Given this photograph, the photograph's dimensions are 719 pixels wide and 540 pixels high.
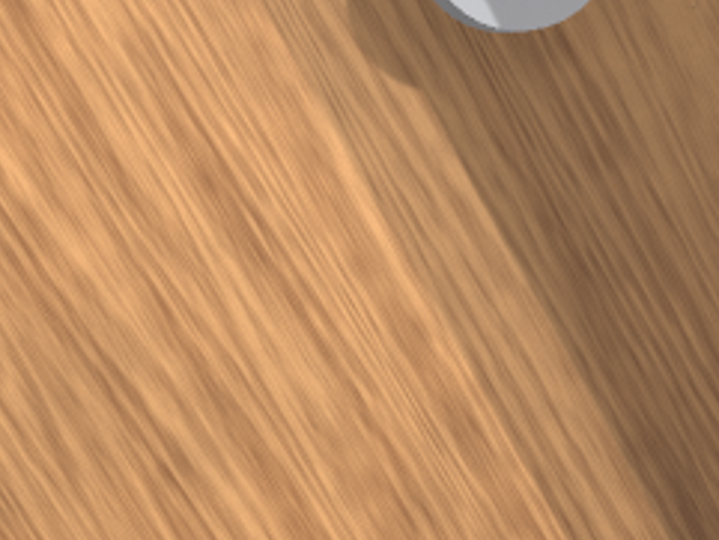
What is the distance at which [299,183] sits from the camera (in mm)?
326

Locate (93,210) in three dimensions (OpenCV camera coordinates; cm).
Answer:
(-6.4, -1.5, 32.3)

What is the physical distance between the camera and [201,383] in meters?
0.332

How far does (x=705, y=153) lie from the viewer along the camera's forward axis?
0.334 m

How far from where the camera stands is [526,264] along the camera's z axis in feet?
1.097

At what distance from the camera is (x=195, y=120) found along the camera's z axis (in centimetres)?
32.1

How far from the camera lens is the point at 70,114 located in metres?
0.318

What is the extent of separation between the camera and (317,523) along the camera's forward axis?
1.117 ft

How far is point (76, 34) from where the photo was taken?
31.6cm

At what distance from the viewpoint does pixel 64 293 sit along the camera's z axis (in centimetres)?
32.5
